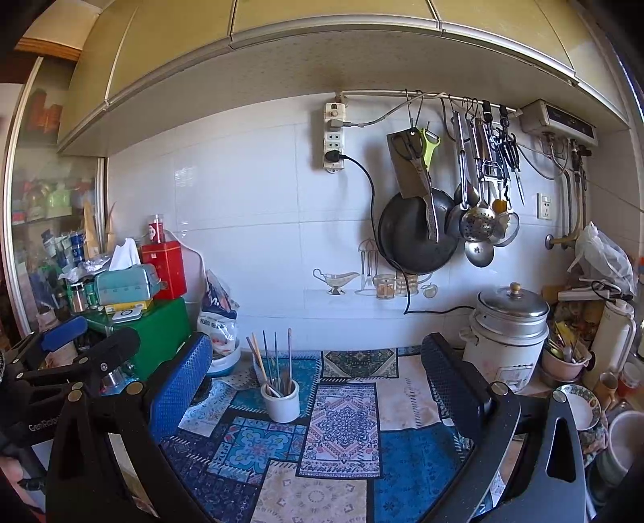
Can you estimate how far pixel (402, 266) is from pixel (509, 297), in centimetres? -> 31.7 cm.
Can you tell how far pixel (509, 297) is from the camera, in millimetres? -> 502 mm.
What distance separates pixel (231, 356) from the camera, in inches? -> 27.1 in.
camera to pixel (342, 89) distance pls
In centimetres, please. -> 56.1 cm.
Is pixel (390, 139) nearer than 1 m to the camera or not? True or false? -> True.
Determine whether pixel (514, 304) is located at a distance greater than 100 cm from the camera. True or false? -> False.
